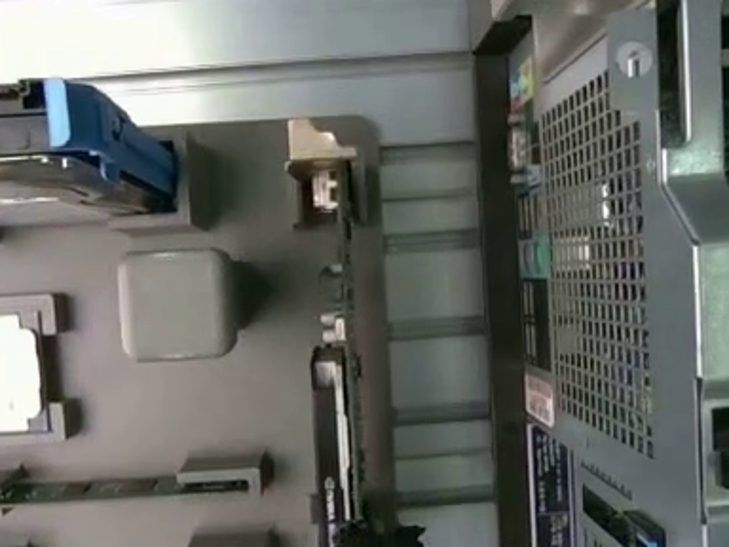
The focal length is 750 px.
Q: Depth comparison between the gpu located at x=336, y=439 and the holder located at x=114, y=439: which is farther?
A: The holder
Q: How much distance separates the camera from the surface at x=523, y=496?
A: 12.9 inches
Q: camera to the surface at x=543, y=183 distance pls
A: 11.4 inches
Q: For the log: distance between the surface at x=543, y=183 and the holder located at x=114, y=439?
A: 8.5 inches
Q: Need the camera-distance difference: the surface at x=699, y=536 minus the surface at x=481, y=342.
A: -6.5 inches
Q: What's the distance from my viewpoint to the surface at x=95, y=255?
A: 13.0 inches
